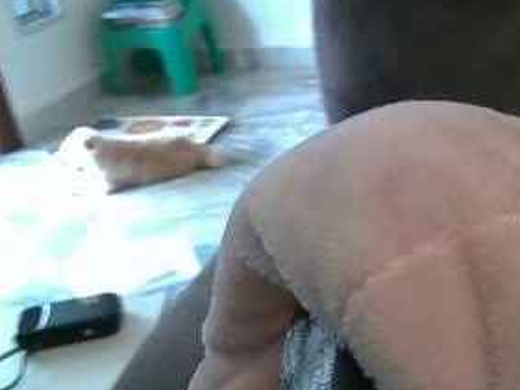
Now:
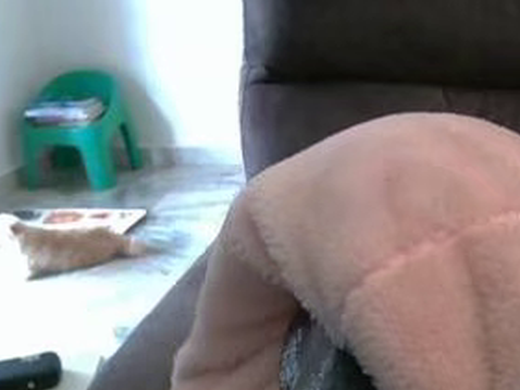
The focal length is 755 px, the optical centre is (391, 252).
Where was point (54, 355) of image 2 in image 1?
[114, 297]
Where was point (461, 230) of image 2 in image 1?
moved
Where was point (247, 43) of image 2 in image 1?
out of view
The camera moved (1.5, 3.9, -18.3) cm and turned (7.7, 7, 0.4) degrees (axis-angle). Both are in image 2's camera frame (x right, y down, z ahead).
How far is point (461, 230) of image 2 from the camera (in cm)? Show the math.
Match in image 1: it moved, so can't triangulate
Depth by eye: about 7.0 cm
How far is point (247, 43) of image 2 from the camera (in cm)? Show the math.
Match in image 1: out of view, so can't triangulate
Depth by eye: about 106.9 cm
